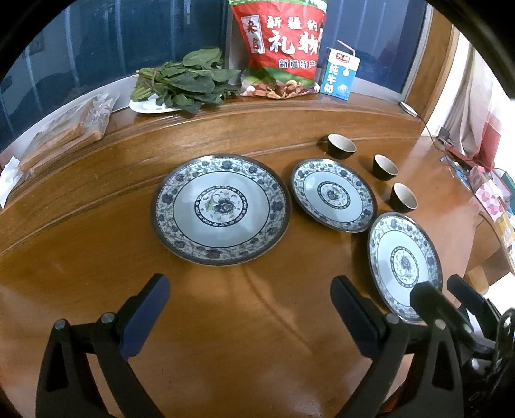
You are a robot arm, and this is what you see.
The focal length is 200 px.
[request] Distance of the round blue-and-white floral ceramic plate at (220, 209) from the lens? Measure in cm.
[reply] I'd estimate 24.5 centimeters.
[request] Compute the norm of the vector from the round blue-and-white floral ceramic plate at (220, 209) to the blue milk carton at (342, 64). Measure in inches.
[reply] Best guess: 14.3 inches.
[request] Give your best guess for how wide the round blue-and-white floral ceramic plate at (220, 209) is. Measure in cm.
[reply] My estimate is 17.2 centimeters.
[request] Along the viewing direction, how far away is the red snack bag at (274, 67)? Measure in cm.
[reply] It's 21.7 centimeters away.
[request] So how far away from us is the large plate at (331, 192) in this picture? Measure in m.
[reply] Roughly 0.283 meters.
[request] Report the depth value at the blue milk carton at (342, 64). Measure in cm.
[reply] 26.3 centimeters or so.
